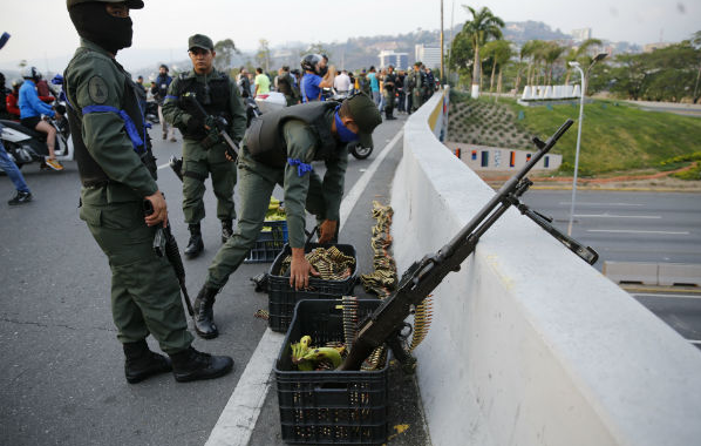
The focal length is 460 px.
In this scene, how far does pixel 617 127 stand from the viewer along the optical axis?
73.0m

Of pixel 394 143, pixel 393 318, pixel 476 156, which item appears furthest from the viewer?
pixel 476 156

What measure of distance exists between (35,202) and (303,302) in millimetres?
6570

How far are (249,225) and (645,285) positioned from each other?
37846 millimetres

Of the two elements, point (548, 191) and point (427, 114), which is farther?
point (548, 191)

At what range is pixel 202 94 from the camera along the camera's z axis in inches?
203

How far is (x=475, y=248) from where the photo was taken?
7.23ft

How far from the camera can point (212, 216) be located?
6.53 m

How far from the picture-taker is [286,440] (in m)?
2.45

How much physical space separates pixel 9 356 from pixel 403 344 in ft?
9.21

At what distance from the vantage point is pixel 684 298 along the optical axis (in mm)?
32779

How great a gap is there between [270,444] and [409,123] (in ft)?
21.6

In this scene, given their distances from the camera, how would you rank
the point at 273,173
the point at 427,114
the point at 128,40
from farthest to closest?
the point at 427,114 > the point at 273,173 > the point at 128,40

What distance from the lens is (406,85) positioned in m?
23.8

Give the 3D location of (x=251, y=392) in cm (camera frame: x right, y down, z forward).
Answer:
(-62, 105, 287)

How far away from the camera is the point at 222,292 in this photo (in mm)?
4268

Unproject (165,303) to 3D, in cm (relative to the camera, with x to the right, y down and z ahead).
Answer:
(-118, 51, 295)

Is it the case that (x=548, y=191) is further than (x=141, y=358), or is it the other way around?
(x=548, y=191)

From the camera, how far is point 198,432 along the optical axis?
2.55 meters

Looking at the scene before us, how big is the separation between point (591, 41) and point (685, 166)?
26.9m

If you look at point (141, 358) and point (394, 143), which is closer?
point (141, 358)

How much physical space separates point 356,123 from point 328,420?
195cm

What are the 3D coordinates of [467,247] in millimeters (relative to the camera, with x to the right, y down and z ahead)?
(552, 114, 2183)
